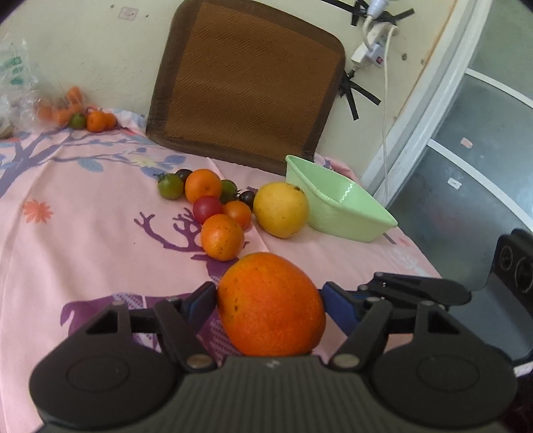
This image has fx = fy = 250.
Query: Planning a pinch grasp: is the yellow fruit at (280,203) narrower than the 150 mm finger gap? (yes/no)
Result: Yes
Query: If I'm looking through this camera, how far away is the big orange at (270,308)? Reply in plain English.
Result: The camera is 114 mm from the big orange at (270,308).
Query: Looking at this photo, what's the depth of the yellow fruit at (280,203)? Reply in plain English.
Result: The camera is 252 mm from the yellow fruit at (280,203).
